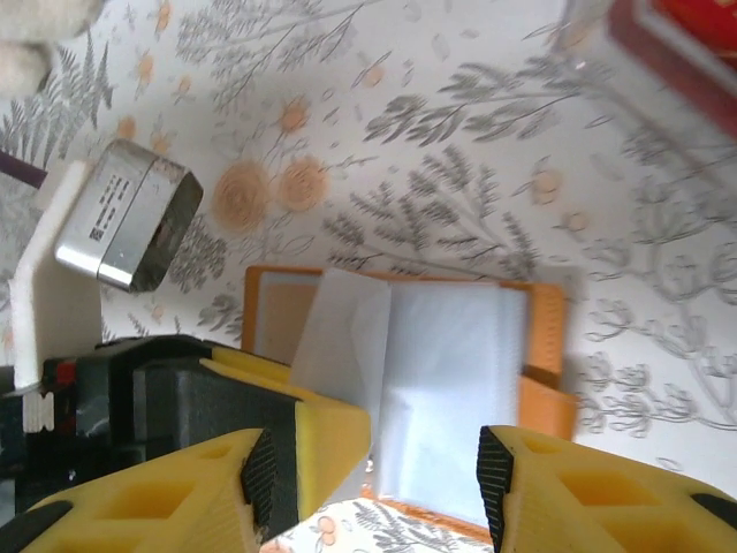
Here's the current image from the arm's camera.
Operator: Tell me the distance between the camera and the red credit card at 716,21.
(A) 0.13 m
(B) 0.26 m
Robot: (A)
Operator: Give me the range from the camera to pixel 485,190.
(A) 0.34 m
(B) 0.19 m
Robot: (B)
Operator: Quick sanity check: pixel 351,502 more than 0.1 m out from the camera?
(A) Yes
(B) No
Robot: (A)
Operator: which of pixel 489,456 and pixel 270,190 does the camera see from farther away
(A) pixel 489,456
(B) pixel 270,190
Robot: (B)
Operator: From the camera, how far is pixel 544,419?
(A) 0.29 m
(B) 0.17 m
Robot: (B)
